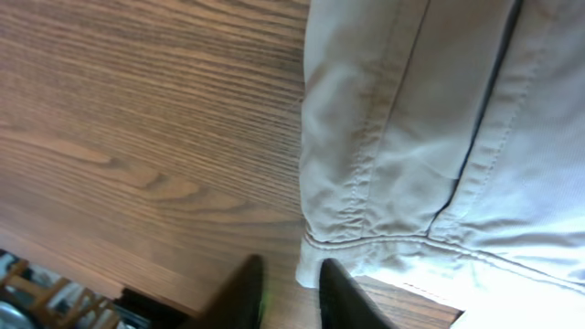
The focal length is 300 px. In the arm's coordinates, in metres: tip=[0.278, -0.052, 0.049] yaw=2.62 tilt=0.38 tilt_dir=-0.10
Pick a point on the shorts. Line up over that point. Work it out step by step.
Shorts: pixel (412, 137)
Where the gripper would land: (323, 197)
Error right in the image ≈ 0.029 m
Error up in the image ≈ 0.032 m
Image right, in the arm's axes = (cos(yaw), sin(yaw)) = (cos(2.62), sin(2.62)) = (-0.867, 0.498)
Image up, in the arm's axes = (-sin(yaw), cos(yaw)) = (-0.498, -0.867)
Move = error right × image right + error up × image up = 0.029 × (-0.867, 0.498) + 0.032 × (-0.498, -0.867) = (-0.041, -0.013) m
Target = tip + move = (0.278, -0.052) + (-0.041, -0.013) = (0.237, -0.065) m
Length of the move = √((-0.041)² + (-0.013)²) = 0.043 m
Already lined up (within 0.02 m)? 0.043 ≥ 0.02, so no
